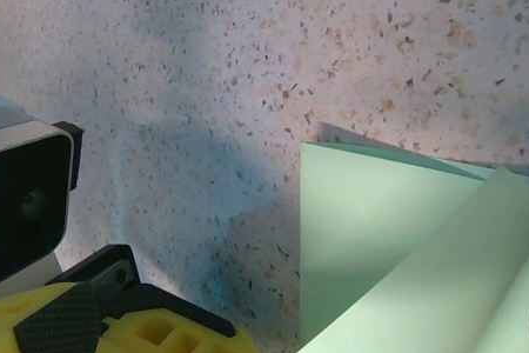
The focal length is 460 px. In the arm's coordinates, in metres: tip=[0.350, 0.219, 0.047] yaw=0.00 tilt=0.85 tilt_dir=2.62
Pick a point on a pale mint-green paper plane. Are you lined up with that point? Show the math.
Pale mint-green paper plane: at (427, 253)
Going straight down, the gripper lands at: (373, 280)
Error right in the picture ≈ 0.009 m
Error up in the picture ≈ 0.007 m
Picture right, in the arm's axes = (cos(yaw), sin(yaw)) = (cos(0.00), sin(0.00)) = (1.000, 0.000)
Picture up, in the arm's axes = (-sin(yaw), cos(yaw)) = (0.000, 1.000)
Move = error right · picture right + error up · picture up = 0.009 · (1.000, 0.000) + 0.007 · (0.000, 1.000) = (0.009, 0.007) m
Goal = tip + move = (0.350, 0.219) + (0.009, 0.007) = (0.359, 0.226) m
Distance to move = √(0.009² + 0.007²) = 0.011 m
Lined up (within 0.02 m)? 0.011 < 0.02, so yes
